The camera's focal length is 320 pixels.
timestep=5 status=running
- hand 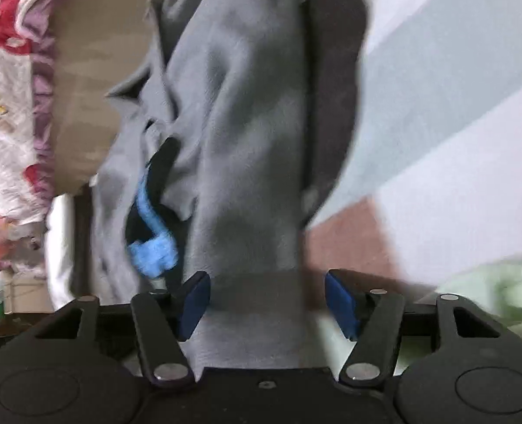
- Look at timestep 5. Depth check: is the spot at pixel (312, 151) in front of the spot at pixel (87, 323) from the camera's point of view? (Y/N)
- N
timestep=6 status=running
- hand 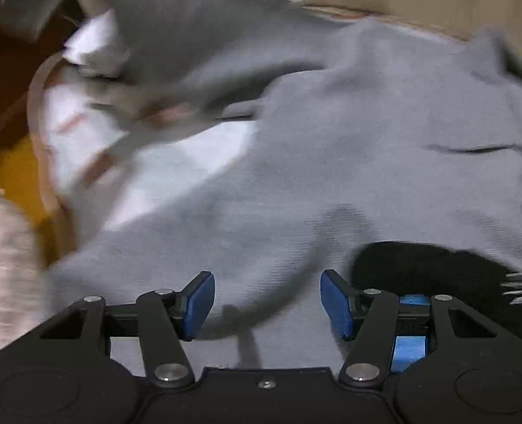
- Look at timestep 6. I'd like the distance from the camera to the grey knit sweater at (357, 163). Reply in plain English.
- Roughly 24.8cm.
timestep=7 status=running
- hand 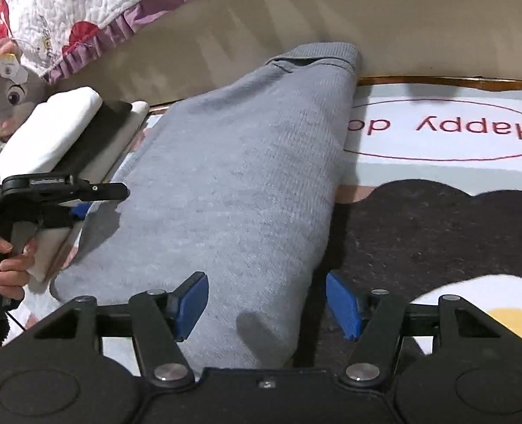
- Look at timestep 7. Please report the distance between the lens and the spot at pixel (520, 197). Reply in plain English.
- Estimated at 20.6cm.
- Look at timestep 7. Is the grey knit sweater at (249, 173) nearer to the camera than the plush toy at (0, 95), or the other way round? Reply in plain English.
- The nearer one is the grey knit sweater.
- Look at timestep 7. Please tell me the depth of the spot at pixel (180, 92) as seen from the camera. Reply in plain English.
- Around 58.0cm.
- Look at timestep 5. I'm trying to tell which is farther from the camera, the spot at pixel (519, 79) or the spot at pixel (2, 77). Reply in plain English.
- The spot at pixel (2, 77) is the farther one.
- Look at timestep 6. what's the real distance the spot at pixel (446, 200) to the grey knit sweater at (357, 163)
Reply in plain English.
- approx 7.6cm
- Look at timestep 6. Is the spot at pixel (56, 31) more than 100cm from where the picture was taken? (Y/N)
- N
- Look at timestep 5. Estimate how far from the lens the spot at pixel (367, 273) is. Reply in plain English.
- Somewhere near 14.5cm.
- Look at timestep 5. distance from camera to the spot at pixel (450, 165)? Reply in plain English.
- Close to 11.4cm.
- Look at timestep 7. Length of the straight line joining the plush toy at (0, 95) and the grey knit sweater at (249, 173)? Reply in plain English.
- Roughly 78.2cm.
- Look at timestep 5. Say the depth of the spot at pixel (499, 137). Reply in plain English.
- I'd say 9.6cm.
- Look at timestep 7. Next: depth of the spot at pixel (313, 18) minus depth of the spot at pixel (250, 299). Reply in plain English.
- It's 16.5cm deeper.
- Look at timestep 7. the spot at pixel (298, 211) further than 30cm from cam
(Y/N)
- N
